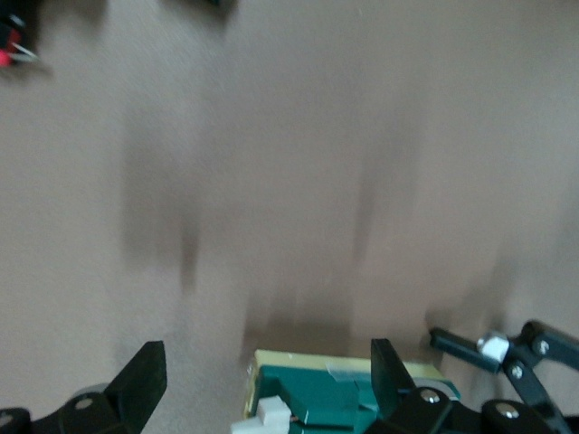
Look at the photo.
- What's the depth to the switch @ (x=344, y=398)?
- Around 6.9 inches
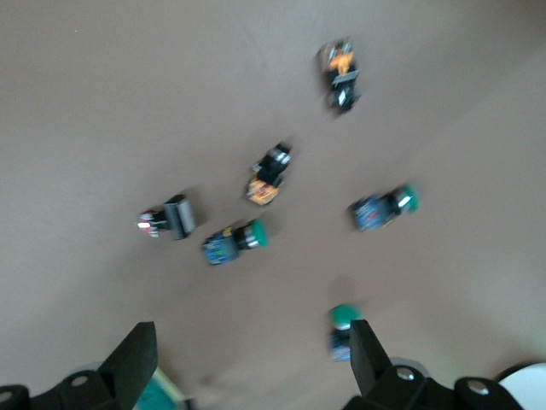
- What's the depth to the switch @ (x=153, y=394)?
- Around 18.1 inches
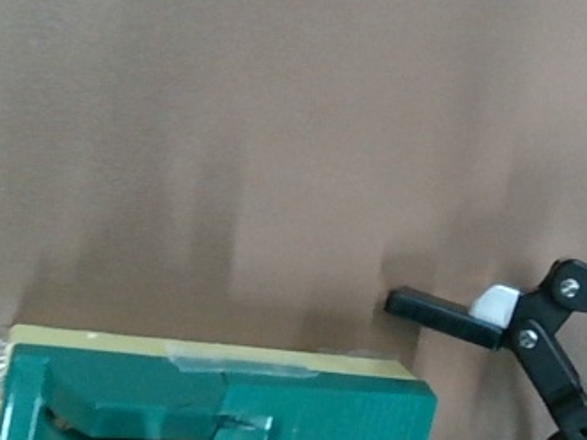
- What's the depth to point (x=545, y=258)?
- Around 9.6 inches
